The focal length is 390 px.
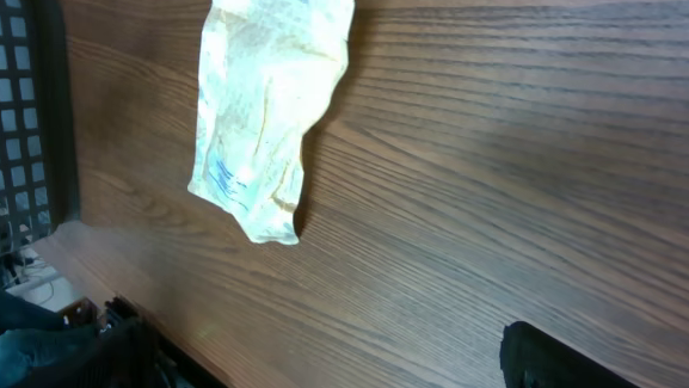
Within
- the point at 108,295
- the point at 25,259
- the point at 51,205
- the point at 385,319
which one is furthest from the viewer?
the point at 25,259

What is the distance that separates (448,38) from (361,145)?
0.095m

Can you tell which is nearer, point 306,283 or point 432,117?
point 432,117

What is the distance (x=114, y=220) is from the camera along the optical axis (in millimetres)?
531

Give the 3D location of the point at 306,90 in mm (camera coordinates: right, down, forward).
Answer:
(-27, -74, 278)

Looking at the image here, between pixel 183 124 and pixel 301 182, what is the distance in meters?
0.176

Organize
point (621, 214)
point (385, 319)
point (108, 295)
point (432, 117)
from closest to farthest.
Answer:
point (621, 214) < point (432, 117) < point (385, 319) < point (108, 295)

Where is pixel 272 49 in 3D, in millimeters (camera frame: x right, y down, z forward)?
(-52, -105, 280)

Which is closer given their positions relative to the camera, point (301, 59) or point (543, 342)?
point (543, 342)

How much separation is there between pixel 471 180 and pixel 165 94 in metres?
0.325

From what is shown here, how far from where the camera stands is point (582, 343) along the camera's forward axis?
246 millimetres

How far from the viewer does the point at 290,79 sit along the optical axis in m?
0.280

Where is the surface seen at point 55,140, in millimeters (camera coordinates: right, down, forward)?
(-392, -73, 513)

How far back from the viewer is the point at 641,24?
0.195 metres

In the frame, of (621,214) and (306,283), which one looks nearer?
(621,214)

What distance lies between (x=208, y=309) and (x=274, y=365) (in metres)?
0.108

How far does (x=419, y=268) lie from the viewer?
0.967 feet

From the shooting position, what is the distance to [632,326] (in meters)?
0.228

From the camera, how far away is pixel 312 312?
36.7cm

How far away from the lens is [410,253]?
0.972ft

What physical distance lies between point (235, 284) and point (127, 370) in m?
0.356

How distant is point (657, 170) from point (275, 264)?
0.302m

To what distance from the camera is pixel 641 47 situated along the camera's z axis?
0.647ft
